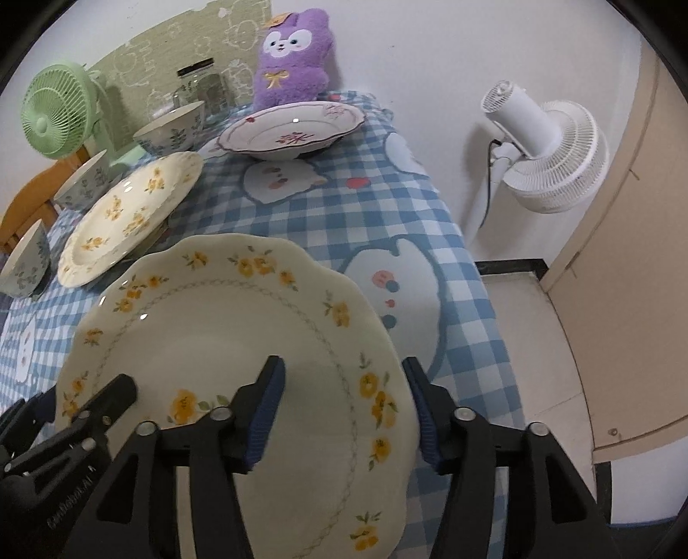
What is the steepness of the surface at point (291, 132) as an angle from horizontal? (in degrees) 3°
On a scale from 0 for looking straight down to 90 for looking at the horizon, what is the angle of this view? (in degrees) 36°
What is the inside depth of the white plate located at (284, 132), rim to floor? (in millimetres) 27 mm
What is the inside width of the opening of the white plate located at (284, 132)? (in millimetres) 163 mm
